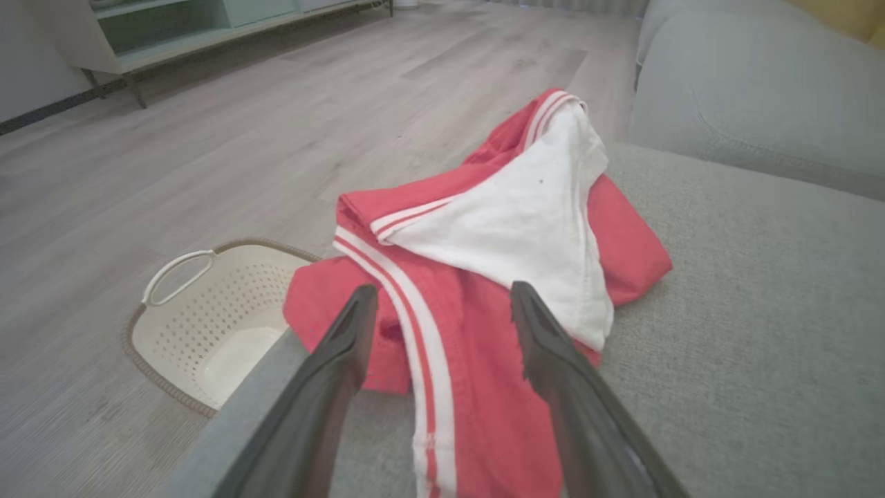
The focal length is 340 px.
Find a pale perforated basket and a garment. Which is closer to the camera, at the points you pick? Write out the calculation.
Pale perforated basket: at (207, 311), depth: about 53.3 cm
Garment: at (498, 228), depth: about 17.0 cm
Depths: 17.0 < 53.3
Closer to the camera: garment
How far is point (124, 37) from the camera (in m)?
1.32
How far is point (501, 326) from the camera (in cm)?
14.9
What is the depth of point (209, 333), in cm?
54.1
